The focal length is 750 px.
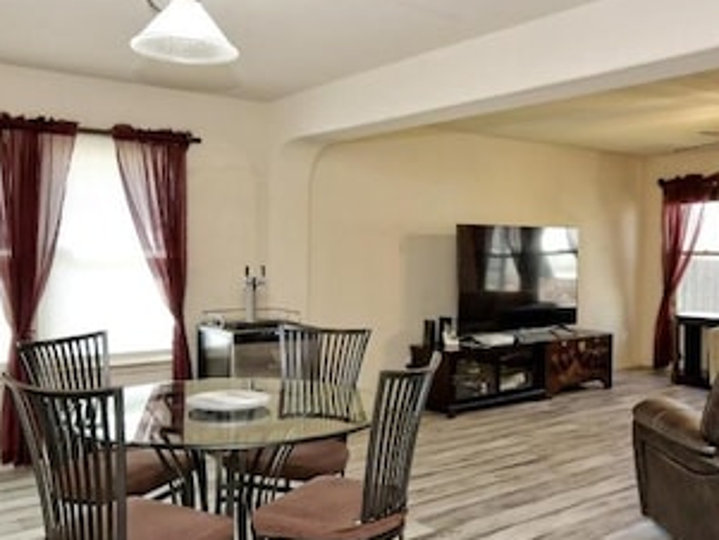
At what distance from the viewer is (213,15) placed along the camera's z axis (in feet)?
12.5

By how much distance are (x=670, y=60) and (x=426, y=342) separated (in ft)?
13.4

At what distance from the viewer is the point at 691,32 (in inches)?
116

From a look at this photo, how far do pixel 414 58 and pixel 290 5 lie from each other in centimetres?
110

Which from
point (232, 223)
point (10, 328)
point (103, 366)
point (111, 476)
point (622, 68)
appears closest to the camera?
point (111, 476)

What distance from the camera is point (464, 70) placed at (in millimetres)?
4117

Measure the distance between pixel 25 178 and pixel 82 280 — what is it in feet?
2.50

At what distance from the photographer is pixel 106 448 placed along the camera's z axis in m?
2.34

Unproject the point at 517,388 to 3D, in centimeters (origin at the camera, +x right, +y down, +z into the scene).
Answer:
(148, 109, 687)

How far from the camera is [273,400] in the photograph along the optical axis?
3.25 m

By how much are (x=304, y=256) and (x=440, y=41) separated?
7.97 feet

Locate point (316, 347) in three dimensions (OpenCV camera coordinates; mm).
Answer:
(-214, 413, 4085)

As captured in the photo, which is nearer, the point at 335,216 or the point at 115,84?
the point at 115,84

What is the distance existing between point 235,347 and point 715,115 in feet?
13.7

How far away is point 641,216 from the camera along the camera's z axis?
28.5 ft

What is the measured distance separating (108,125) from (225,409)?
2980mm

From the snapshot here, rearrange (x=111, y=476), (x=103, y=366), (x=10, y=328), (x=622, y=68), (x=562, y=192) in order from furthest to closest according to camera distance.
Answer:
(x=562, y=192) > (x=10, y=328) > (x=103, y=366) > (x=622, y=68) > (x=111, y=476)

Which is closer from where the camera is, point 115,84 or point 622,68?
point 622,68

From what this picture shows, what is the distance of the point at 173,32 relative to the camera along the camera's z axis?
2.62 metres

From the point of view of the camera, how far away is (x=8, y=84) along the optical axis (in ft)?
16.2

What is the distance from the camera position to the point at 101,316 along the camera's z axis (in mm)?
5314

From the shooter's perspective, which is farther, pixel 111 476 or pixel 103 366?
pixel 103 366

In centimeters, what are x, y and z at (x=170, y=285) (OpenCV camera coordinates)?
(-130, 10, 544)
